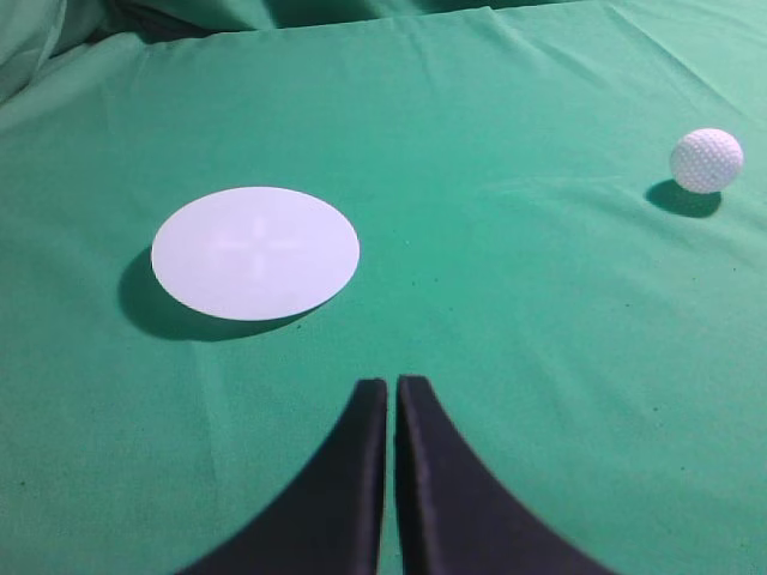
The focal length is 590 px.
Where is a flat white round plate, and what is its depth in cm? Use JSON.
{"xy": [254, 252], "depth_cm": 34.5}
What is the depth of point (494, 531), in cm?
6.8
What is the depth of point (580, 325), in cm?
29.9
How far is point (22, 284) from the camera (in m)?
0.342
